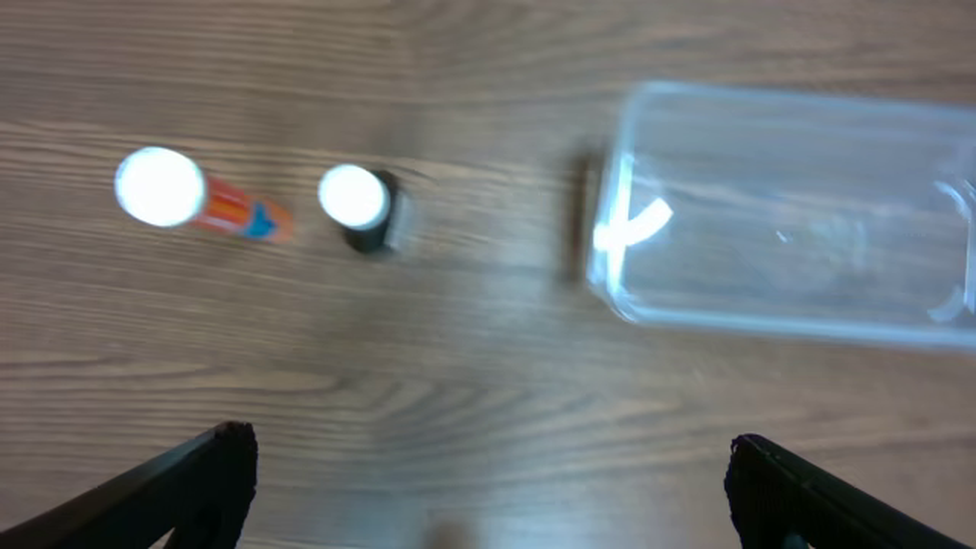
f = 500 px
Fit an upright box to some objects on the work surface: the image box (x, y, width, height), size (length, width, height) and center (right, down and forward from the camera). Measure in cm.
- orange bottle with white cap: [114, 146, 179, 96]; [3.4, 3.3, 13.8]; [-14.9, -3.8, 28.5] cm

